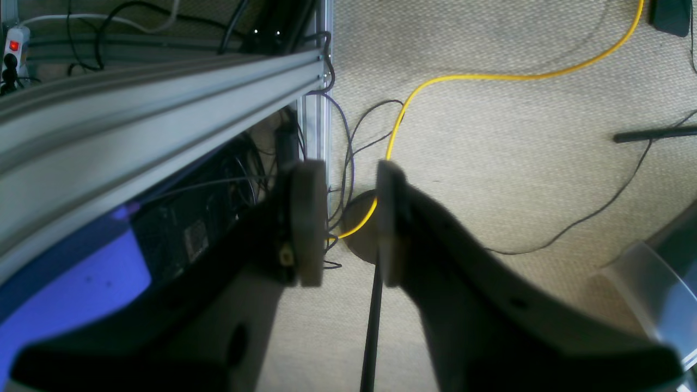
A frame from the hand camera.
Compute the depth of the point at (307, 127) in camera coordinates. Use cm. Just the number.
71.2
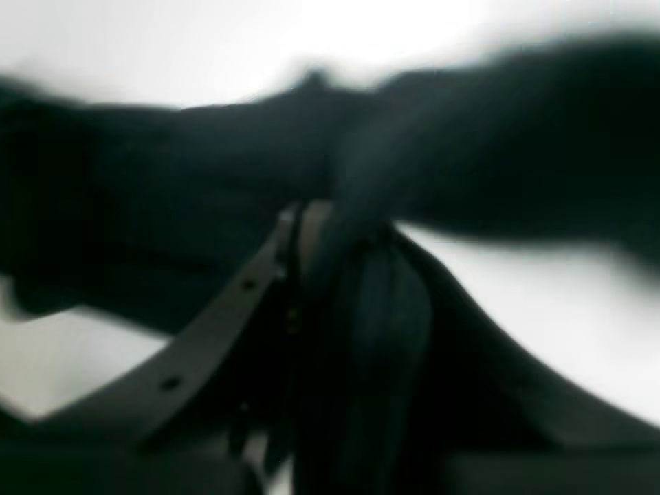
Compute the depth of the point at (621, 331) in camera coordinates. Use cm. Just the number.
20.8
